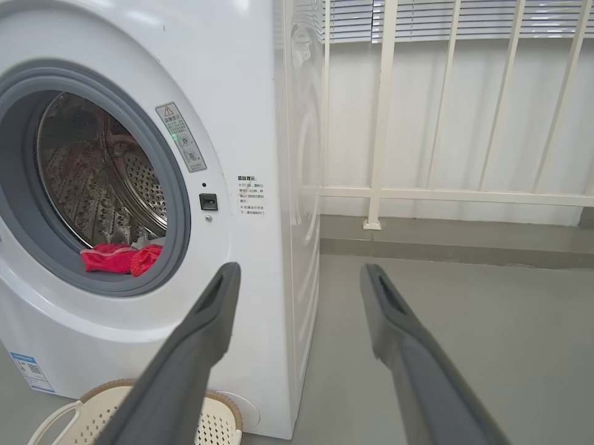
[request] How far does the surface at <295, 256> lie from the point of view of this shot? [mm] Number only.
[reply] 447
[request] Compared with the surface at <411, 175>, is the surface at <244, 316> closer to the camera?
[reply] yes
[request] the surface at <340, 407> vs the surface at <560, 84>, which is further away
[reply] surface at <560, 84>
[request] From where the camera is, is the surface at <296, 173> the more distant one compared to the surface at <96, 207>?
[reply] no
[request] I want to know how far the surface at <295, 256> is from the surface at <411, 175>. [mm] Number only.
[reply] 856
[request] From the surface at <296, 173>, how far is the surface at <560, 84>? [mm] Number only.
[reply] 1068
